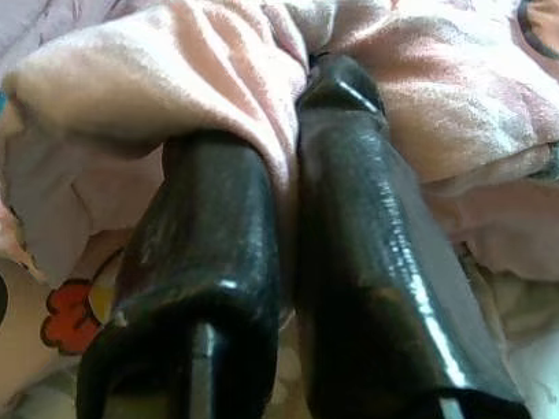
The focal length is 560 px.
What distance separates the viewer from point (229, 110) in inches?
2.60

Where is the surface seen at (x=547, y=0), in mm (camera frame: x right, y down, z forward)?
(272, -212, 552)

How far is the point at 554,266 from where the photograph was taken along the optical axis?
38.6 centimetres

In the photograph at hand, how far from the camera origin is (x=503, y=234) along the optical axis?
37.7 centimetres

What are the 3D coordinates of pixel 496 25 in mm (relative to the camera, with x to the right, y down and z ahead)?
(215, -183, 539)

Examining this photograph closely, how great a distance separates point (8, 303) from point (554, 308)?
0.37 meters

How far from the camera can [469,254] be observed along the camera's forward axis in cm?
39.6

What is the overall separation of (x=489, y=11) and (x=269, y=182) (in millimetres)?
568

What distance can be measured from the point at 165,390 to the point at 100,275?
31.2 centimetres

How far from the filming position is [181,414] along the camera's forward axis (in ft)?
0.22

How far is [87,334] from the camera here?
1.131 ft

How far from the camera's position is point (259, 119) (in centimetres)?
6.7

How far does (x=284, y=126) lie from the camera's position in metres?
0.07

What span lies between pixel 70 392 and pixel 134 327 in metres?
0.33

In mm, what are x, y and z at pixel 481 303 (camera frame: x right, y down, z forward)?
(136, 63, 382)

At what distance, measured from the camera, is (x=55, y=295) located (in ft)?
1.18
